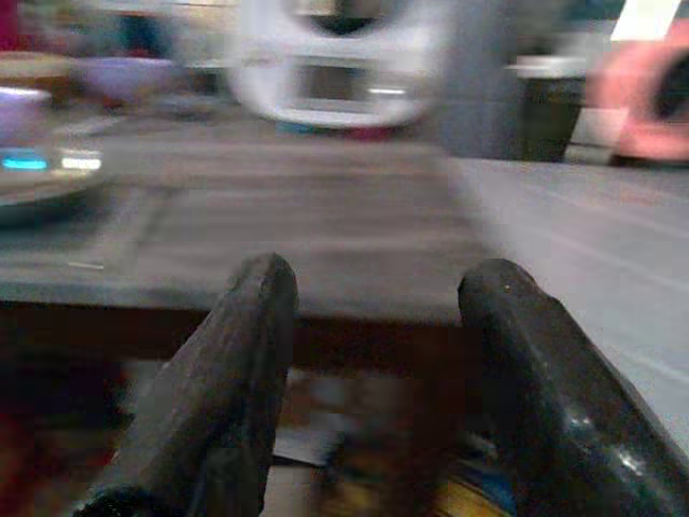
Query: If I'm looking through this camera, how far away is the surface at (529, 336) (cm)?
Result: Roughly 7.0 cm
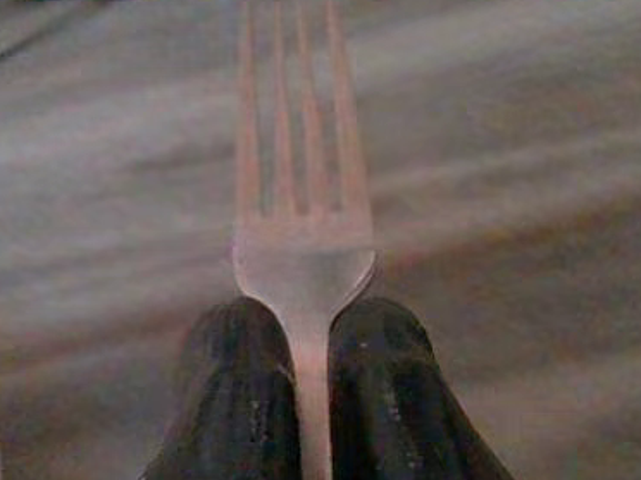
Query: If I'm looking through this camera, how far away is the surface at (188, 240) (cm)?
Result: Roughly 18.0 cm
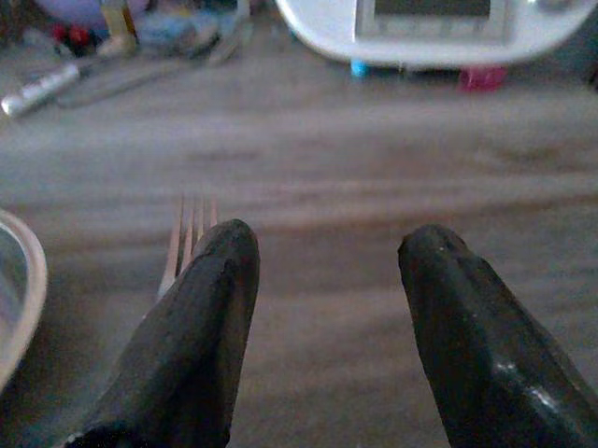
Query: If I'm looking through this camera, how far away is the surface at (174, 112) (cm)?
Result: Roughly 27.3 cm
